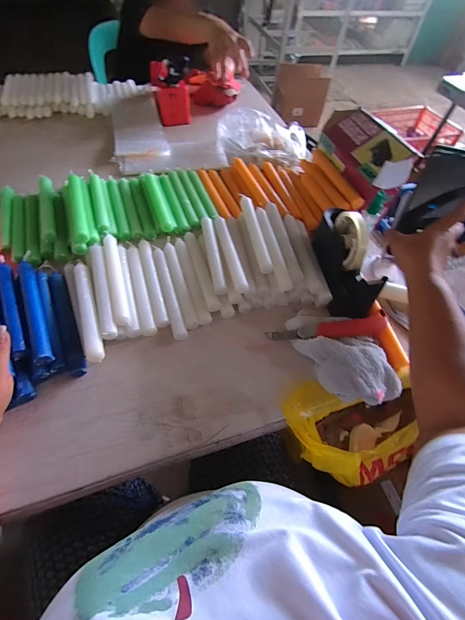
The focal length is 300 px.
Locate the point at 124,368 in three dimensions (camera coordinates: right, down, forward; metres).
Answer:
(-0.159, 0.086, 0.434)

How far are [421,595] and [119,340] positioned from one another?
414 mm

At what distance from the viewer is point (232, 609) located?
0.195 m

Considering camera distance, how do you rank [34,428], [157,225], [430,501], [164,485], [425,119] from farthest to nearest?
[425,119]
[164,485]
[157,225]
[34,428]
[430,501]

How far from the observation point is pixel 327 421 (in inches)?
22.84

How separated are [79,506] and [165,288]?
38.8 centimetres

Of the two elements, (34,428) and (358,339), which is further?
(358,339)

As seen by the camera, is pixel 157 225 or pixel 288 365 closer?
pixel 288 365

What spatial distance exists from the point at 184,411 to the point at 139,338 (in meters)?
0.135

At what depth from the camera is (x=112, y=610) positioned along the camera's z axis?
0.207 m

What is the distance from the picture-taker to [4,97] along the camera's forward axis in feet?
2.780

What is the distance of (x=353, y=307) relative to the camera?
1.606 feet

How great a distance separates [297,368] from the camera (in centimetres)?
44.1

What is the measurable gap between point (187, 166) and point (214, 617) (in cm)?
79.3

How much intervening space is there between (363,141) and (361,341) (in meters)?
0.432

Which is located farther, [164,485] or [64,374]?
[164,485]

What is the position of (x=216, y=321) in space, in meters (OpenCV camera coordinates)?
(-0.026, 0.018, 0.485)

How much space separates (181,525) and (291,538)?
0.099m

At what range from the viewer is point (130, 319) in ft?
1.485

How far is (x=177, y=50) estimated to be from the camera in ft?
3.610

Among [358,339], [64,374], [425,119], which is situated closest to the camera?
[64,374]

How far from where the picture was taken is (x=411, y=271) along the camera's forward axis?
0.407 meters

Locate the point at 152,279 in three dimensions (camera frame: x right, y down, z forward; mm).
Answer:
(-138, -52, 512)
